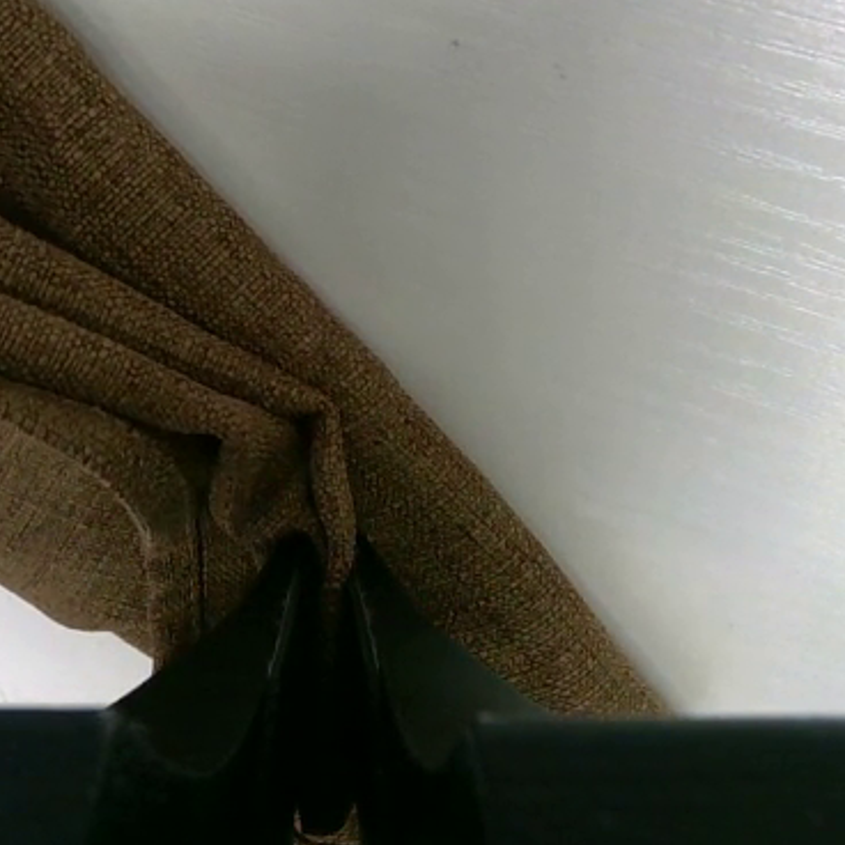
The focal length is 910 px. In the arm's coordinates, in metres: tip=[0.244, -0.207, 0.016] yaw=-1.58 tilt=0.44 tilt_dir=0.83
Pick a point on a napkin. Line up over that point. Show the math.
Napkin: at (67, 334)
Spot straight below the gripper: (330, 543)
Offset right in the picture ≈ -0.034 m
Offset up in the picture ≈ 0.041 m
Picture right, in the arm's axes = (cos(yaw), sin(yaw)) = (cos(-1.58), sin(-1.58)) = (-0.009, -1.000)
Picture up, in the arm's axes = (-sin(yaw), cos(yaw)) = (1.000, -0.009)
Move = offset right × picture right + offset up × picture up = -0.034 × (-0.009, -1.000) + 0.041 × (1.000, -0.009) = (0.041, 0.034) m
Goal = tip + move = (0.244, -0.207) + (0.041, 0.034) = (0.285, -0.173) m
Distance to move = √(0.041² + 0.034²) = 0.053 m
Lined up to begin with (within 0.02 m)? 0.053 ≥ 0.02, so no
